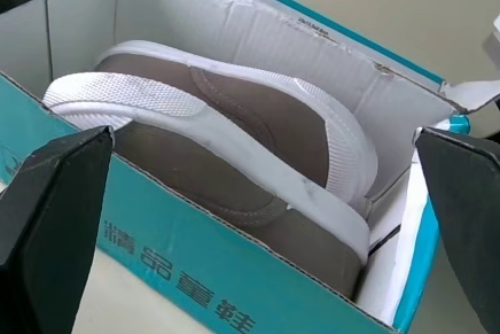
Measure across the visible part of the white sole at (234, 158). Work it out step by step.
Real size ~ 14.0 cm
Opposite edges: (62, 76), (364, 220)
Size in pixels = sqrt((364 - 62)**2 + (220 - 76)**2) = 335 px
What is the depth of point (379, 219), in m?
0.22
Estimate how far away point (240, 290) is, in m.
0.17
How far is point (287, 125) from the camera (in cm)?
22.0
